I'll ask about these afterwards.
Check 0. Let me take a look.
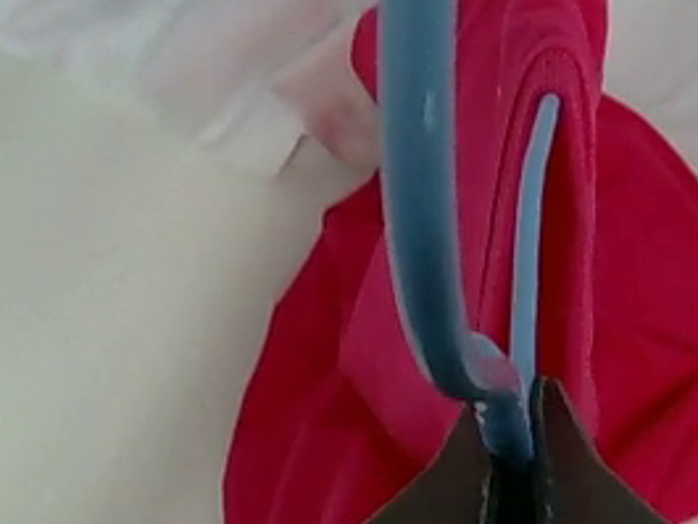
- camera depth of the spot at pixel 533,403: 5.1 inches
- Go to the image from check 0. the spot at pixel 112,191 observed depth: 19.8 inches
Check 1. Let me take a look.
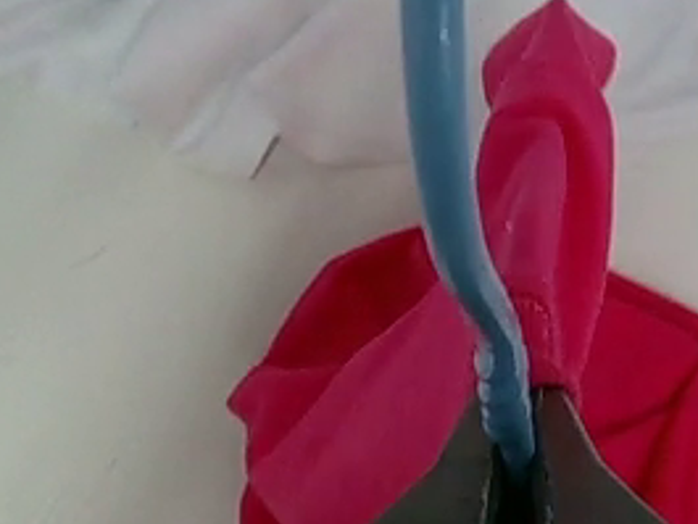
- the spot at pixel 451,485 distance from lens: 4.0 inches
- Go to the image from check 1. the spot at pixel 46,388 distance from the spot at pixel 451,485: 16.3 inches
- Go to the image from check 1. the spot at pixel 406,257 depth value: 19.5 inches
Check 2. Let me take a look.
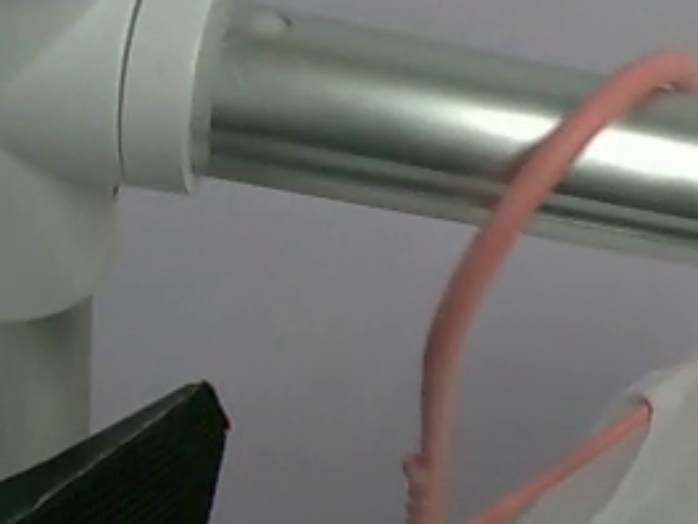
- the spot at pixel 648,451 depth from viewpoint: 9.8 inches
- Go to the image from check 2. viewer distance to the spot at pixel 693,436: 11.2 inches
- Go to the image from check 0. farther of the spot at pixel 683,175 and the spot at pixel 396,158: the spot at pixel 683,175
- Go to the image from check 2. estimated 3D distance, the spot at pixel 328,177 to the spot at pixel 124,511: 1.7 inches
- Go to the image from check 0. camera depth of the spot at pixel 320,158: 20.2 inches
